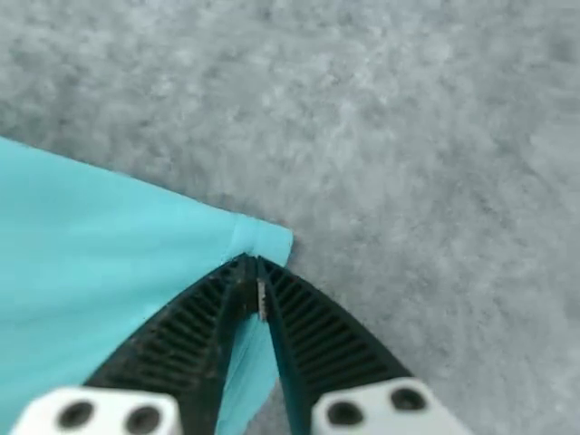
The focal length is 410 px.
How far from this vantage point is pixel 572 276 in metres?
0.158

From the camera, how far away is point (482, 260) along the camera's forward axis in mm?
147

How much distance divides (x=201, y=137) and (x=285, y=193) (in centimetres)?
3.0

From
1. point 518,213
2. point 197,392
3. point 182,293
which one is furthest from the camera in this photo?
point 518,213

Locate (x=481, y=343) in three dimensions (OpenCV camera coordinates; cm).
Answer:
(7.5, 5.0, 15.7)

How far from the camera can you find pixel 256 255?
4.95 inches

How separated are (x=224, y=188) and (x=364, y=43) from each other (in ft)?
0.195

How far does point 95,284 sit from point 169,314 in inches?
1.37

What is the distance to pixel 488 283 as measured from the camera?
150mm

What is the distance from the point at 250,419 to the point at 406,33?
0.136 metres

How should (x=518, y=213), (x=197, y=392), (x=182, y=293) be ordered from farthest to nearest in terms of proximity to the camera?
(x=518, y=213) → (x=182, y=293) → (x=197, y=392)

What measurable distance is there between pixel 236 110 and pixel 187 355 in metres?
0.068

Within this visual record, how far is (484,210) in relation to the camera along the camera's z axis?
0.467 ft

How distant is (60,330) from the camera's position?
0.122 metres

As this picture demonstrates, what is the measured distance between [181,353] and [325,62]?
8.7cm

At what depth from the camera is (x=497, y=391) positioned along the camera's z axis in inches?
6.47

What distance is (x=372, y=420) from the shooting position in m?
0.072

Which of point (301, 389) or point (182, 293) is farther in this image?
point (182, 293)

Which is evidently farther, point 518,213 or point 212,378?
point 518,213

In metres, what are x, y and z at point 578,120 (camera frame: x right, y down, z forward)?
(0.100, -0.031, 0.141)

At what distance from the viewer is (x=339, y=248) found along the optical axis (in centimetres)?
13.5

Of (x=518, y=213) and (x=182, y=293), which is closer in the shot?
(x=182, y=293)

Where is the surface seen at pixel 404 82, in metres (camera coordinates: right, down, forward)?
(0.037, -0.040, 0.126)
